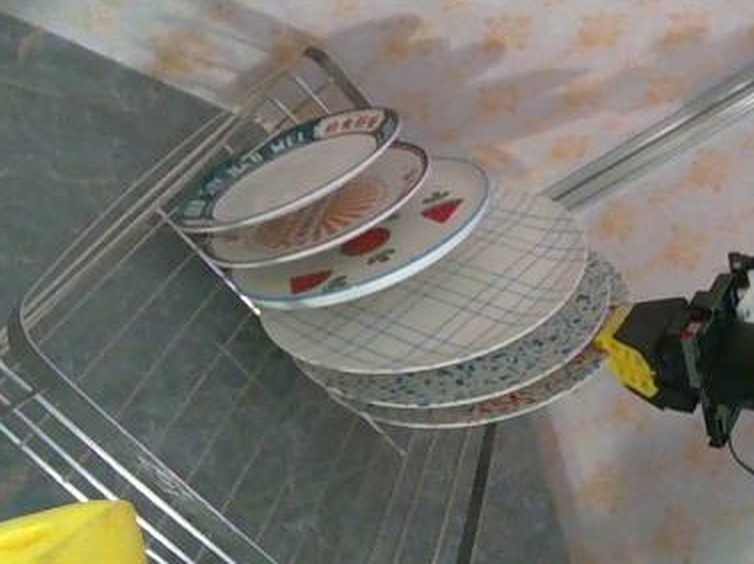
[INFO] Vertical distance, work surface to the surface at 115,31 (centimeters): 2.5
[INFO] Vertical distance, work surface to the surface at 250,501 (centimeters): 0.0
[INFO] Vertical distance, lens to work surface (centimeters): 44.1
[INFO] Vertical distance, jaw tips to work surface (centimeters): 38.4
